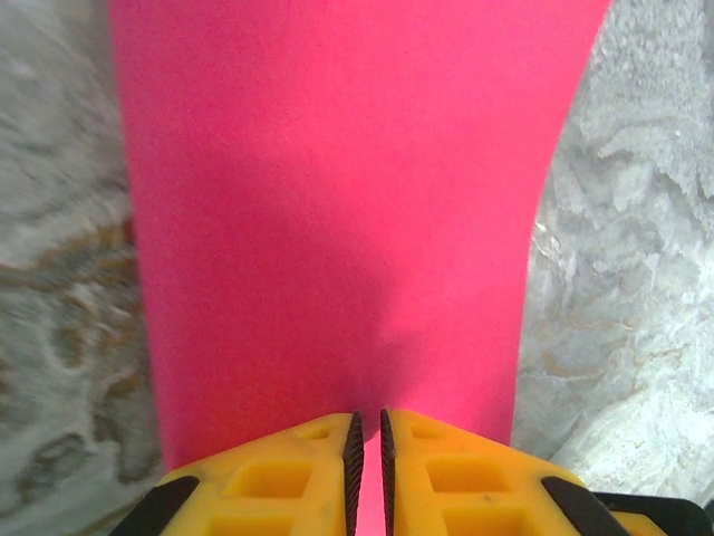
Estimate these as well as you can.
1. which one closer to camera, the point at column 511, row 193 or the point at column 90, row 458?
the point at column 90, row 458
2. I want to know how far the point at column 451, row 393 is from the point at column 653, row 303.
approximately 12.0 cm
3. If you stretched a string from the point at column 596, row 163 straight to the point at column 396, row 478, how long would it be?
approximately 10.5 cm
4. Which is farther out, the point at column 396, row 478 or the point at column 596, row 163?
the point at column 596, row 163
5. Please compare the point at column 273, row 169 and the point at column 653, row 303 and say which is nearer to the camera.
the point at column 273, row 169
